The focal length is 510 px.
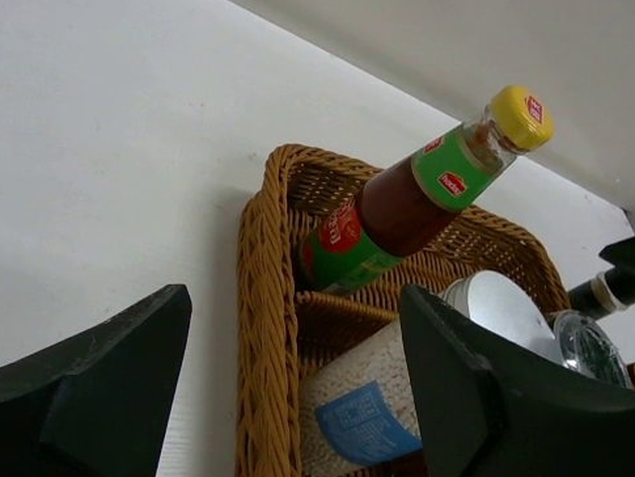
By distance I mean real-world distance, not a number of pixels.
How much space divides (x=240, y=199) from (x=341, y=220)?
10.1 centimetres

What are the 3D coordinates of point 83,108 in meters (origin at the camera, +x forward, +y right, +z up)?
(0.350, -0.163, 0.091)

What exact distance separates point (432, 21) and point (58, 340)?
20.35 inches

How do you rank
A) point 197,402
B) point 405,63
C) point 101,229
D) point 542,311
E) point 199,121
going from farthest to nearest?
point 405,63 > point 542,311 > point 199,121 > point 101,229 > point 197,402

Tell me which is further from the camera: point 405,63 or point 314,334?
point 405,63

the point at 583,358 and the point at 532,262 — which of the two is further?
the point at 532,262

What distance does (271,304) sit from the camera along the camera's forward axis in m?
0.274

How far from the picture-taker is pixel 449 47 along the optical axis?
2.014 ft

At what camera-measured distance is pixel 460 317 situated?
11.4 cm

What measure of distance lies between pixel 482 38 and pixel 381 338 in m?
0.491

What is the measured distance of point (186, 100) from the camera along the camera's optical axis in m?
0.409

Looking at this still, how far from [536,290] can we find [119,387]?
0.433m

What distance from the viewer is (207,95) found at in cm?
42.8

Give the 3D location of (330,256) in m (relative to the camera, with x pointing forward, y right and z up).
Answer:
(0.324, 0.008, -0.011)

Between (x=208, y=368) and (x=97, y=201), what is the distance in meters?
0.126

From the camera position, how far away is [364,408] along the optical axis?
0.236 metres

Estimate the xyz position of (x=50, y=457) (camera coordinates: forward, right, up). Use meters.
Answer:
(0.072, -0.038, -0.032)

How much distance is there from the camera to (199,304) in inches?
12.54

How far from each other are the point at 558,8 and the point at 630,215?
1.529 ft

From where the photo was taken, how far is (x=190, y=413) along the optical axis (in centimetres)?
28.0

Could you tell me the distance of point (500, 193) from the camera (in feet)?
2.057

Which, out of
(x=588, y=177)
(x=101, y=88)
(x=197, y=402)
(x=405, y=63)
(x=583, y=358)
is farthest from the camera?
(x=588, y=177)

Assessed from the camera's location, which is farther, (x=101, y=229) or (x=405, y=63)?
(x=405, y=63)
